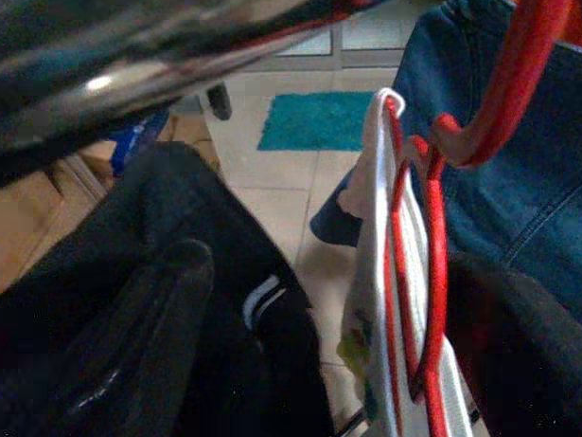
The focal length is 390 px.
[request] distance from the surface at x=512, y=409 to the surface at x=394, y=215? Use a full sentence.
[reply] A string stretched from the surface at x=512, y=409 to the surface at x=394, y=215 would measure 86 mm.
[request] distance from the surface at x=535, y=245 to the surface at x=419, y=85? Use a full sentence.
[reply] A string stretched from the surface at x=535, y=245 to the surface at x=419, y=85 would measure 178 mm.
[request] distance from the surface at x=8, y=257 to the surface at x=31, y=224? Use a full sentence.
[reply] A string stretched from the surface at x=8, y=257 to the surface at x=31, y=224 would measure 73 mm.
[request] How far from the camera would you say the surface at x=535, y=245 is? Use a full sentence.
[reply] The distance from the camera to the surface at x=535, y=245 comes out to 315 mm.
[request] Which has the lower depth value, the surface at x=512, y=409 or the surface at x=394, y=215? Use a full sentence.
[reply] The nearer to the camera, of the surface at x=512, y=409 and the surface at x=394, y=215, is the surface at x=512, y=409.
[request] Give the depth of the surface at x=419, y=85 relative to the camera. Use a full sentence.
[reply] In camera coordinates, the surface at x=419, y=85 has a depth of 367 mm.
